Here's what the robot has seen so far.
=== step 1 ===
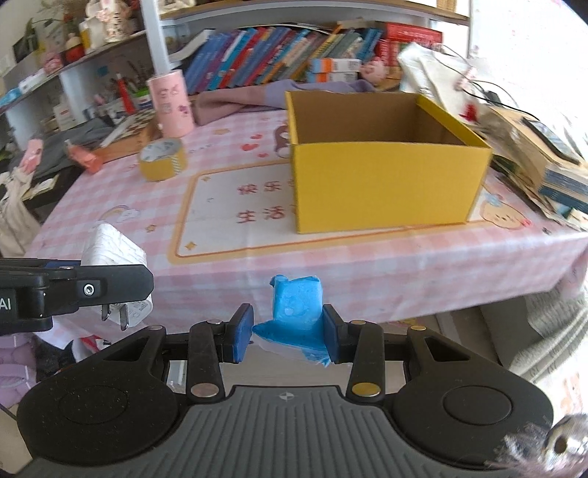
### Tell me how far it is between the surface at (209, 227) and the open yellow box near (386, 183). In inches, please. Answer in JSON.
{"value_in": 8.6}

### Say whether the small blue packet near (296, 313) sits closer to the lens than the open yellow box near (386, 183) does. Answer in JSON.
{"value": true}

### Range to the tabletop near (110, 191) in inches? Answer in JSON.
{"value_in": 17.5}

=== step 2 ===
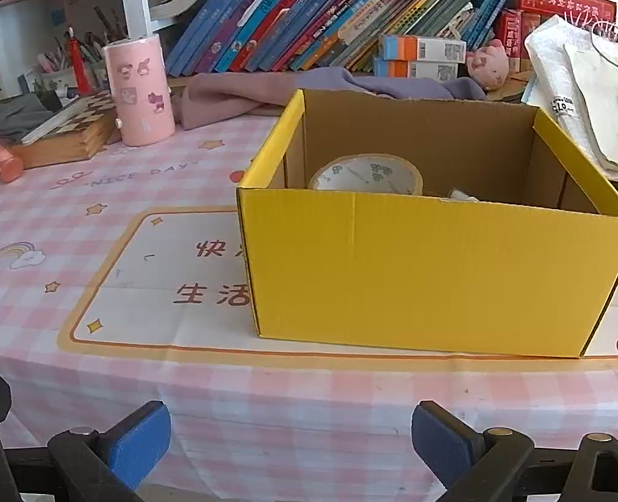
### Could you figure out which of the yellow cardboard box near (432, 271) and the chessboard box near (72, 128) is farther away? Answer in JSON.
{"value": "chessboard box"}

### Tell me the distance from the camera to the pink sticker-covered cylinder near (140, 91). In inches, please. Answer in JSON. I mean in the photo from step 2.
{"value_in": 23.0}

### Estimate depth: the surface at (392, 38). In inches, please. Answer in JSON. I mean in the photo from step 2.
{"value_in": 26.7}

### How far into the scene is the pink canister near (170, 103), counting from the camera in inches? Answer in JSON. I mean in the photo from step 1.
{"value_in": 20.3}

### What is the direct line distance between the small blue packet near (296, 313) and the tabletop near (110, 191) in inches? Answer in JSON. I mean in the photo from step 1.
{"value_in": 19.1}

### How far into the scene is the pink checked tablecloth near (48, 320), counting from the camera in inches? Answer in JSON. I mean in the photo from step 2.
{"value_in": 12.9}

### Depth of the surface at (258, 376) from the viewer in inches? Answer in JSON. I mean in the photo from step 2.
{"value_in": 11.0}

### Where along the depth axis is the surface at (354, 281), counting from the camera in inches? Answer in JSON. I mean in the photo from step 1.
{"value_in": 12.1}

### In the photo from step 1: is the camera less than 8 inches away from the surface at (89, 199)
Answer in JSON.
{"value": false}

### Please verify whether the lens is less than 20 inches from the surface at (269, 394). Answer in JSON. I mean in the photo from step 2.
{"value": true}

